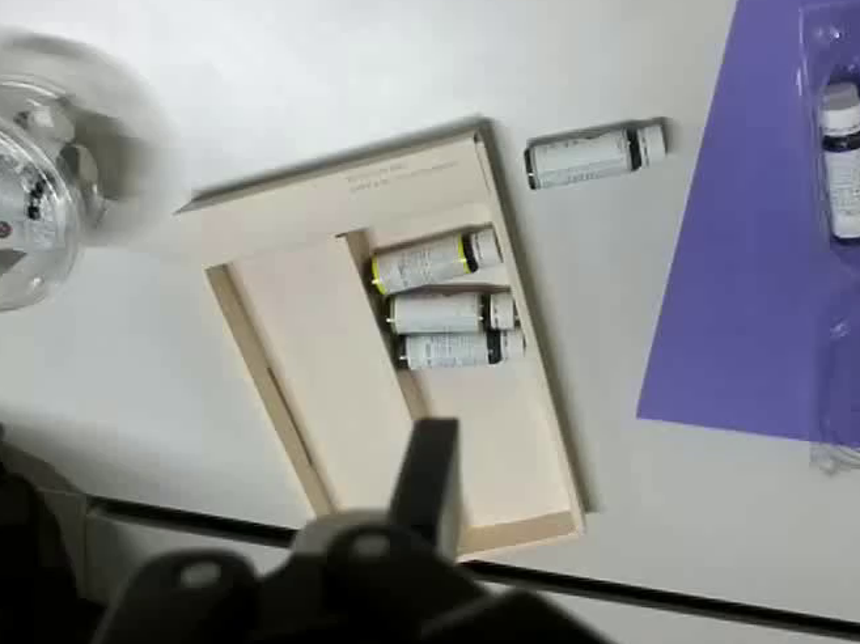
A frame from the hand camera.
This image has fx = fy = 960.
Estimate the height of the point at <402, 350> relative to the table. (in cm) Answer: 2.1
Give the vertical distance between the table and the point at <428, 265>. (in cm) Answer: 2.5
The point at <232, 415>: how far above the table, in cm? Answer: 0.0
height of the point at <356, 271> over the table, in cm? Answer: 2.4
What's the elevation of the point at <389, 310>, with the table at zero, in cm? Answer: 1.9
